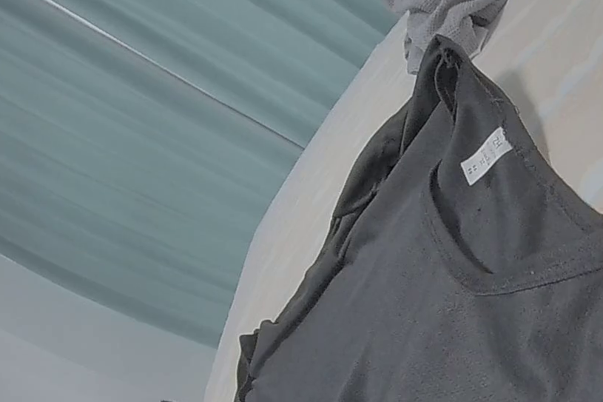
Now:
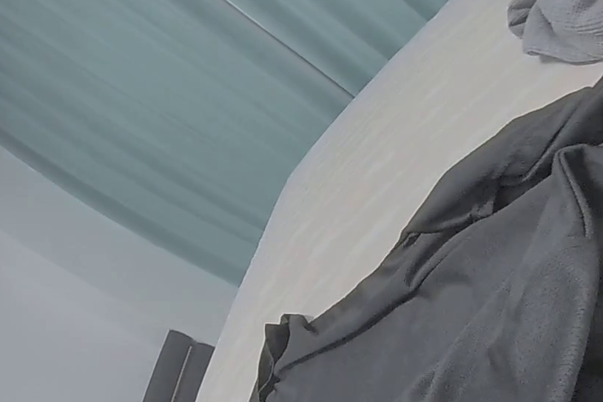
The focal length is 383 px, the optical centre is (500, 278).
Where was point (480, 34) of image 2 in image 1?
[394, 67]
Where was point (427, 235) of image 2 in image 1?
[346, 216]
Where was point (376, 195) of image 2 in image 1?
[319, 213]
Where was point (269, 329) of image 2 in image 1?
[243, 340]
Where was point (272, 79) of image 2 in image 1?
[227, 143]
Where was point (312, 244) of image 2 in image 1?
[275, 270]
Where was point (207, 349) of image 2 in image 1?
out of view
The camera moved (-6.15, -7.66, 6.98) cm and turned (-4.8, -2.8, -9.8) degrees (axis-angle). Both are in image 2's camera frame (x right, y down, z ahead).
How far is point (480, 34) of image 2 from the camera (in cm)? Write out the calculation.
Match in image 1: (394, 67)
Lens distortion: too large to triangulate
Depth ≈ 50.7 cm
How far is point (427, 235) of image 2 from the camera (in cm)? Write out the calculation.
Match in image 1: (346, 216)
Lens distortion: too large to triangulate
Depth ≈ 27.0 cm
